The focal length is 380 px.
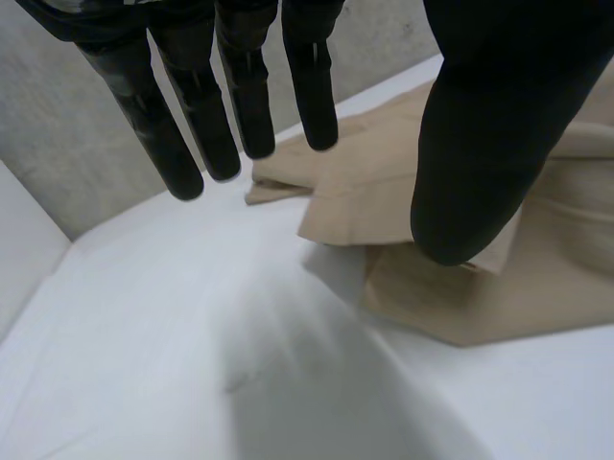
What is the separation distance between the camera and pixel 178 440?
21.0 cm

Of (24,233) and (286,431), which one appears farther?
(24,233)

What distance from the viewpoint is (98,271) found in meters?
0.50

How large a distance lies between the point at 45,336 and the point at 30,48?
476mm

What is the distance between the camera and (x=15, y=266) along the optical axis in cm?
52.4

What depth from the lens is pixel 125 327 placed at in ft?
1.12

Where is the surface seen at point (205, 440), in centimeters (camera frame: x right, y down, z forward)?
(-5.5, 11.3, 20.3)

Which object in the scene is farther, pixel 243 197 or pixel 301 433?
pixel 243 197

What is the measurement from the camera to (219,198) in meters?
0.55

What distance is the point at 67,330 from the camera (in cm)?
38.4

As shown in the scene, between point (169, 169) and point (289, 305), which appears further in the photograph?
point (289, 305)

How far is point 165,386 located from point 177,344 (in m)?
0.04

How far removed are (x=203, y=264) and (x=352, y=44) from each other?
0.57 meters

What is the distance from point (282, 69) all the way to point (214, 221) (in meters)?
0.39

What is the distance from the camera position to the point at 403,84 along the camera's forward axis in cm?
68.2

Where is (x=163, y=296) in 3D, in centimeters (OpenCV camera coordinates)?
(-13.9, 6.1, 36.1)

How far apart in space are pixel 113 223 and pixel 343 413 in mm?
624

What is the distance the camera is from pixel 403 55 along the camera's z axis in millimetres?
776

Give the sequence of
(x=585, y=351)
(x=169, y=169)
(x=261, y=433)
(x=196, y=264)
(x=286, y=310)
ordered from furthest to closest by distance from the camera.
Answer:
(x=196, y=264), (x=286, y=310), (x=261, y=433), (x=585, y=351), (x=169, y=169)

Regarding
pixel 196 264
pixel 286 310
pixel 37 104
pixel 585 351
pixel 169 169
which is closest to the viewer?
pixel 169 169

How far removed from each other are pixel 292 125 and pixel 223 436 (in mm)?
649

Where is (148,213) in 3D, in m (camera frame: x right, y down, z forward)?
(-0.273, -0.034, 0.643)

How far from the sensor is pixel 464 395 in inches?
6.70
